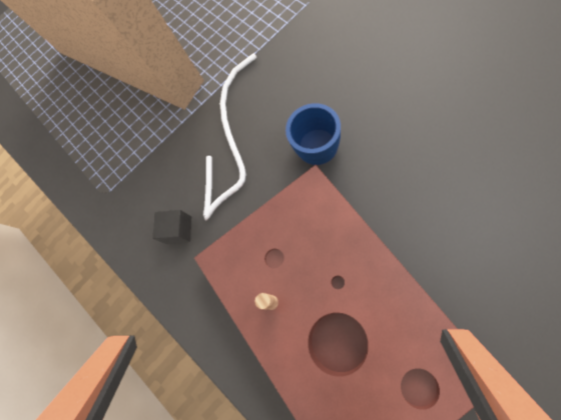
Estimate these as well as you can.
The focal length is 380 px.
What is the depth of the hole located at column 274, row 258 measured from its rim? 0.004 metres
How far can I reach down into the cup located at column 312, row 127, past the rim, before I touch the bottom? 0.033 metres
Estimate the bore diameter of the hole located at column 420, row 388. 0.025 metres
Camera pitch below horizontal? 70°
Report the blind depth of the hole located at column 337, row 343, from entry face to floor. 0.023 metres
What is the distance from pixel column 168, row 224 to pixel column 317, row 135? 0.153 metres
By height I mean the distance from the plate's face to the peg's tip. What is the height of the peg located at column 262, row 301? 0.027 metres
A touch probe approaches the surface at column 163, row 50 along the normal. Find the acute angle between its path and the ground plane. 0°
